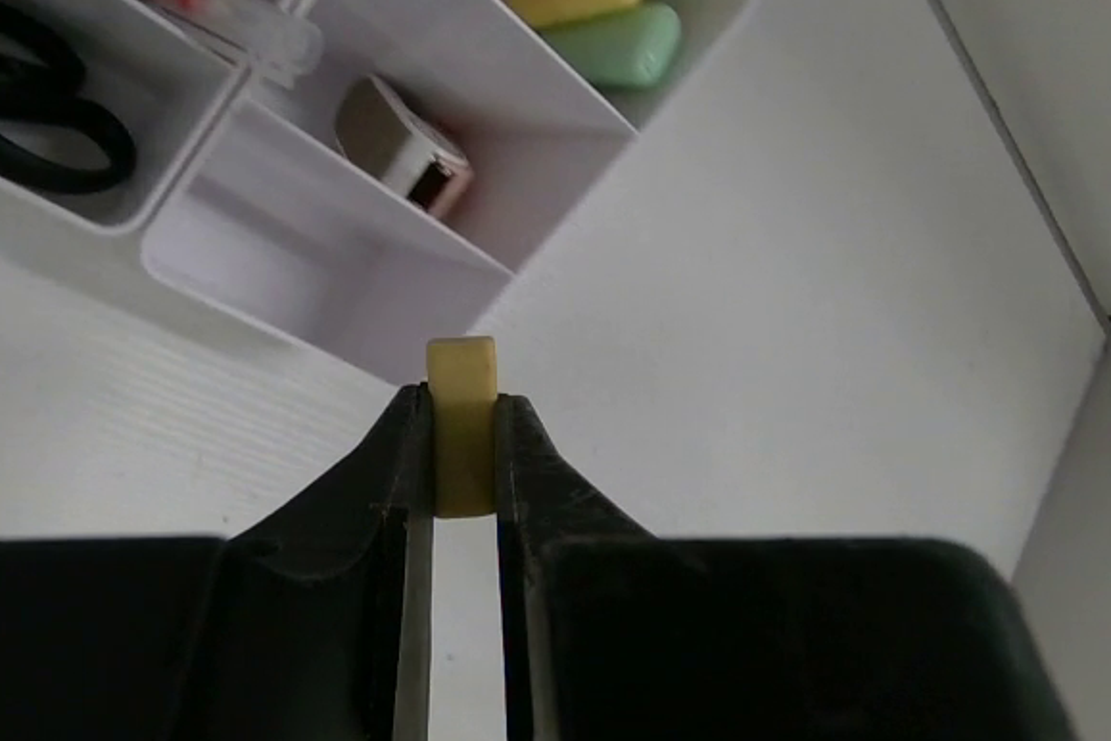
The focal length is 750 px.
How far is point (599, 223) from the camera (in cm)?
36.1
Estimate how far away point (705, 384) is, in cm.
42.6
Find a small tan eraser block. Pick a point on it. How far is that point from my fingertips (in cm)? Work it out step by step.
Where the fingertips would meet: pixel (472, 407), depth ≈ 14.9 cm
Small tan eraser block: pixel (465, 361), depth ≈ 14.3 cm
Ahead = object depth - fingertip depth = 14.3 - 14.9 = -0.6 cm
Right of the fingertips ≈ -0.1 cm
Down from the fingertips ≈ -0.9 cm
Straight-line distance = √(ahead² + right² + down²) = √((-0.6)² + (-0.1)² + (-0.9)²) = 1.1 cm
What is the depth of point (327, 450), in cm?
30.2
